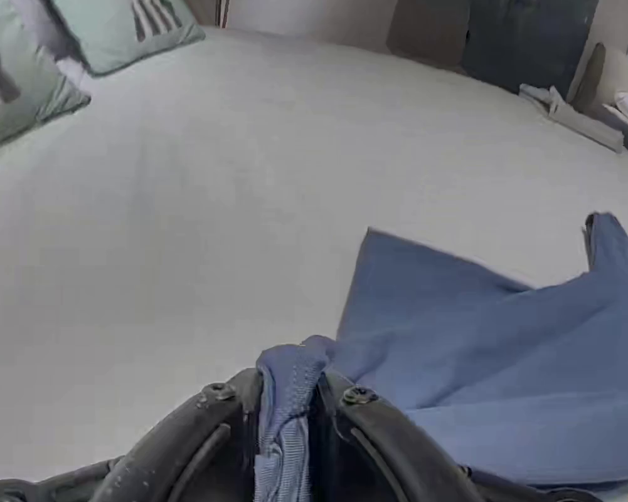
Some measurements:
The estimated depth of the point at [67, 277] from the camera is twenty-two centimetres.
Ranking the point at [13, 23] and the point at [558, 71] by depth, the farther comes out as the point at [558, 71].
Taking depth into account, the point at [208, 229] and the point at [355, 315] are fourteen centimetres apart.
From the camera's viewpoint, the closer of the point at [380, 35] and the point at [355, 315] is the point at [355, 315].
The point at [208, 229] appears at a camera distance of twenty-eight centimetres.
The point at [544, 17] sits one hundred ninety-three centimetres from the camera.
